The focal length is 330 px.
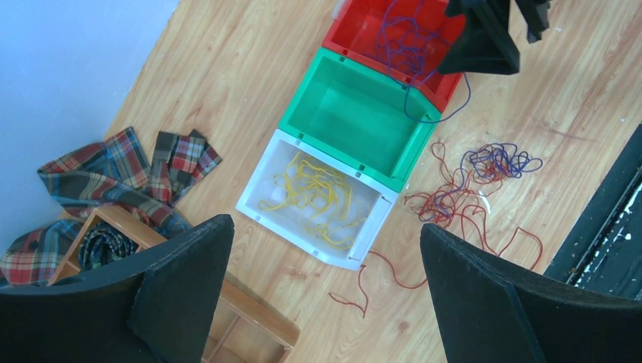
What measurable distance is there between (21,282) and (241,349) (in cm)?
34.5

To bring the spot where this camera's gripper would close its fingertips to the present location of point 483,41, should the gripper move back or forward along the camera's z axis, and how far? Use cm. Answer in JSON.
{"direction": "forward", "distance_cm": 13.4}

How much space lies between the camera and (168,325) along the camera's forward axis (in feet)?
0.304

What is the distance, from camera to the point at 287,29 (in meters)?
0.520

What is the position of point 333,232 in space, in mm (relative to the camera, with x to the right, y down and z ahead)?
(10, 70, 480)

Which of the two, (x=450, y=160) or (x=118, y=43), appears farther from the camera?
(x=118, y=43)

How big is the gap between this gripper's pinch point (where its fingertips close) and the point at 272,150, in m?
0.297

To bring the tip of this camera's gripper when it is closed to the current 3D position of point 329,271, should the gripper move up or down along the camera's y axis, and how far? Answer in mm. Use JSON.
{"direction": "down", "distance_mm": 110}

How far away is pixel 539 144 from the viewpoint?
44.1cm

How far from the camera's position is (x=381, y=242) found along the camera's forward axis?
0.473m

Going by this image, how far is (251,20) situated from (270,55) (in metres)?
0.071

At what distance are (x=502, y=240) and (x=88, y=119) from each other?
66.3cm

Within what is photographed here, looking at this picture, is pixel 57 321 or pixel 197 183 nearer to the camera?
pixel 57 321

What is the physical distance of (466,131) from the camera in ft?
1.510

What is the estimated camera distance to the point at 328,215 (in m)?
0.484

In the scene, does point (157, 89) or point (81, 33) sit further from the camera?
point (157, 89)

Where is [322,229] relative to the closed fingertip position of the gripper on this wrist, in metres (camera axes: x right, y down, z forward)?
(-0.006, 0.047, 0.332)

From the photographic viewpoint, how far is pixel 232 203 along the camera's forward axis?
519 mm

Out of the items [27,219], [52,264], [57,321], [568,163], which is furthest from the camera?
[27,219]

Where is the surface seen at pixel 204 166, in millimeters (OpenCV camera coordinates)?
(-198, -29, 525)

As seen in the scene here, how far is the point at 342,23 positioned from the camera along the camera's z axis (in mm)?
429

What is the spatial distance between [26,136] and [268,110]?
1.133 ft

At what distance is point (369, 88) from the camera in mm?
449

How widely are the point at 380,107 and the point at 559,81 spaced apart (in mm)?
243

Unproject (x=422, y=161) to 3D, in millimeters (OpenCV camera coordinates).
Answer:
(138, -34, 469)

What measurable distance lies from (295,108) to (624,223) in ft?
1.484

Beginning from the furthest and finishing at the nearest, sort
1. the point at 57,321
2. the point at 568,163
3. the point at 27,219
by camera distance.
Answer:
the point at 27,219 → the point at 568,163 → the point at 57,321
